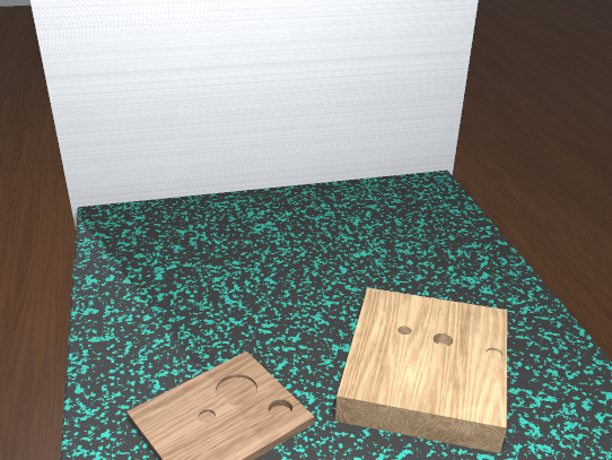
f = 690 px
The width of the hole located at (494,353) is 2.0 cm.
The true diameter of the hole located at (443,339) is 2.5 cm.
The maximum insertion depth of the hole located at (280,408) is 1.0 cm.
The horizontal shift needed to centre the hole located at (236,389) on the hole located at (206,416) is 5.2 cm.
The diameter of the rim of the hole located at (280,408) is 2.8 cm.
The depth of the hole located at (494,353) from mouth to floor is 0.4 cm.
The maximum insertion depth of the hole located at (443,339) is 1.6 cm.
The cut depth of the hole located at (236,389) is 0.5 cm.
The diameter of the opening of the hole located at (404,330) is 1.7 cm.
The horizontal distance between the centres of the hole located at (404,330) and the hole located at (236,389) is 22.2 cm.
